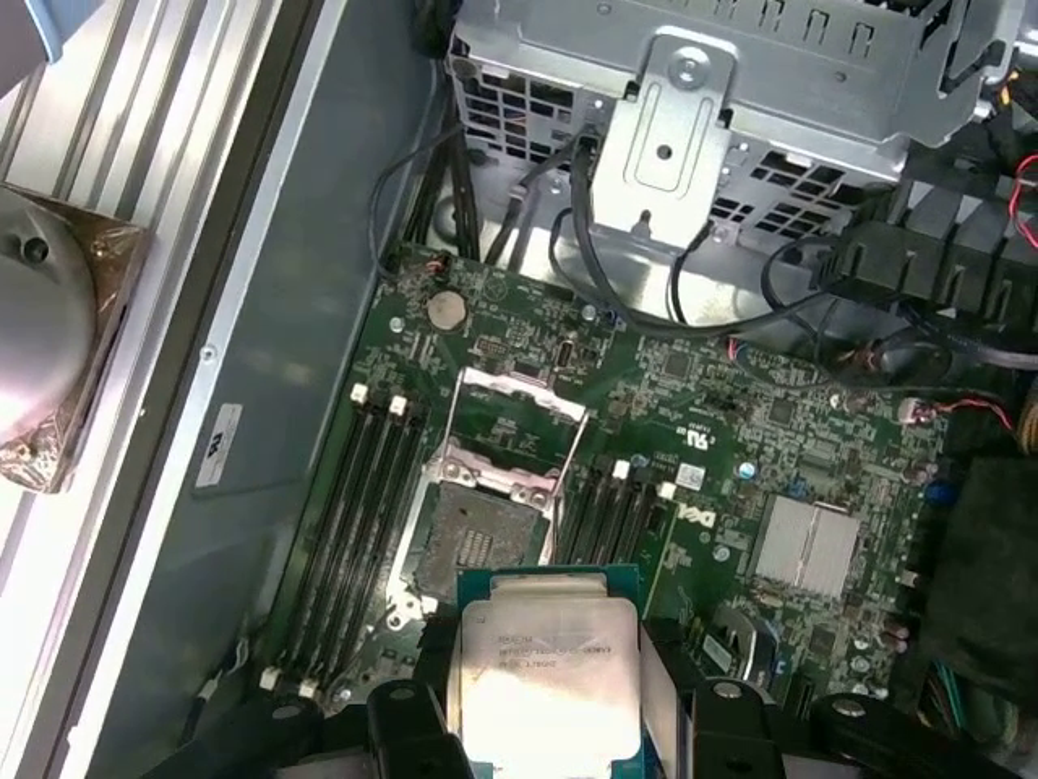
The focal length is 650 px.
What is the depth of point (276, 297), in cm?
22.3
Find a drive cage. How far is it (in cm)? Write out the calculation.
Position in the image: (714, 99)
Edge pixels: (464, 124), (965, 124)
Span in pixels = 965 - 464 = 501 px
Real span ~ 21.4 cm
Depth = focal length * real span / span in pixels = 650 * 21.4 / 501 = 27.8 cm
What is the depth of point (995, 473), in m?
0.285
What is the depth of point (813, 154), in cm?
26.0
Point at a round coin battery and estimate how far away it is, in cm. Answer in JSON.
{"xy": [445, 304], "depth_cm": 33.2}
